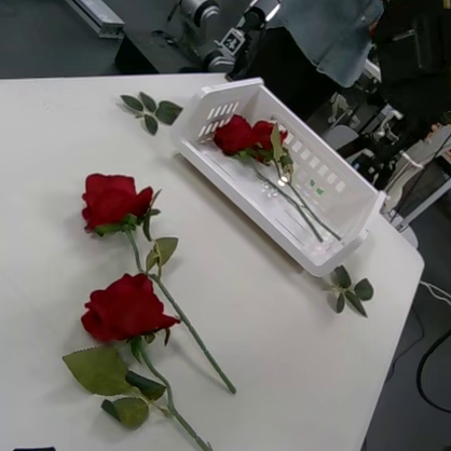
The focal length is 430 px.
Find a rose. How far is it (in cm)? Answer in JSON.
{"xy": [128, 306], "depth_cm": 42.5}
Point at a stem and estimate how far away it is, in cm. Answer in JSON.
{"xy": [145, 354], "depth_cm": 45.0}
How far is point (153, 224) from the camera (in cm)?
60.6
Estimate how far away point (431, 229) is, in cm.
375.2
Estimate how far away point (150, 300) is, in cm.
44.0
